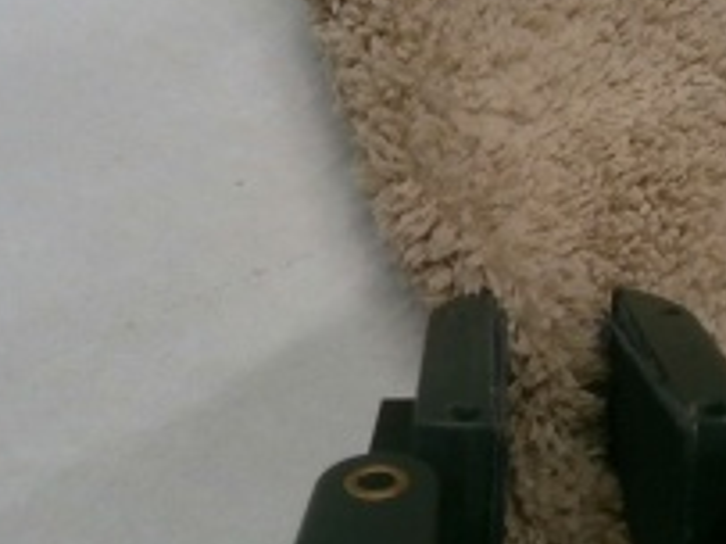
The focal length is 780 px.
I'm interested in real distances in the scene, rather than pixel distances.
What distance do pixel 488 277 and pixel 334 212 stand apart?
3.5 centimetres

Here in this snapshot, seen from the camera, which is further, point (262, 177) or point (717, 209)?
point (262, 177)

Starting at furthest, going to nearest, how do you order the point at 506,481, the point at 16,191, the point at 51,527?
the point at 16,191
the point at 51,527
the point at 506,481

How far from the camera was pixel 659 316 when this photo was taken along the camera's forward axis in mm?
85

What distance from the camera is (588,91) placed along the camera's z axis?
0.112 metres

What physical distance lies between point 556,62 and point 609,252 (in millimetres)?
33

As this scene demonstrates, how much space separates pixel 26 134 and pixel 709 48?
0.350 ft

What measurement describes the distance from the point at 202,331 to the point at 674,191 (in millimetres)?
68

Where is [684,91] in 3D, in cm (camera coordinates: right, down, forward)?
(4.9, -2.8, 11.3)

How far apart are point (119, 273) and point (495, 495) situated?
69 mm

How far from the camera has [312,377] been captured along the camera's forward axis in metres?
0.111

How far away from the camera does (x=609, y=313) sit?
0.299ft

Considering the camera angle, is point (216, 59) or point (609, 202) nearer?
point (609, 202)

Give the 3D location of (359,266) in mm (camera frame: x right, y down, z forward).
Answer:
(0, -1, 120)

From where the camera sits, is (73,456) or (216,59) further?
(216,59)

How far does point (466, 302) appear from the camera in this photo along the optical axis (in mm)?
92

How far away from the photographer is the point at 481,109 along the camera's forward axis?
0.355 feet

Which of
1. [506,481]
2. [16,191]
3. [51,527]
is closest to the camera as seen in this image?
[506,481]

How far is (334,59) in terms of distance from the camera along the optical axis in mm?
110

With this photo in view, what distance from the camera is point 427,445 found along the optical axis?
0.069 metres

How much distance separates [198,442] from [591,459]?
0.169 feet

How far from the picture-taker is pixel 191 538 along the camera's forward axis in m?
0.100

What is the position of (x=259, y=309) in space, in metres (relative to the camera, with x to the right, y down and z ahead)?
(-0.015, 0.006, 0.115)
